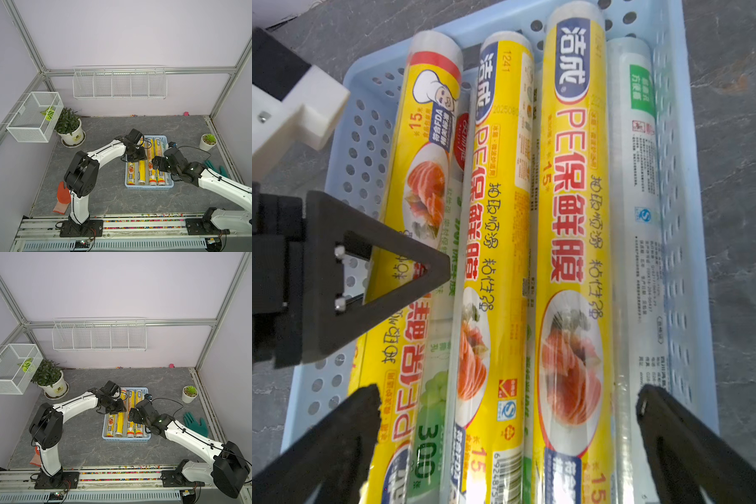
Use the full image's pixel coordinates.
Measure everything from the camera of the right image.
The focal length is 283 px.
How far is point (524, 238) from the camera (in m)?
0.171
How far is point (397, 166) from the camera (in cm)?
17.7
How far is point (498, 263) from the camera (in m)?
0.161
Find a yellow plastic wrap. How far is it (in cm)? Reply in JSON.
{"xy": [574, 262], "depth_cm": 14.4}
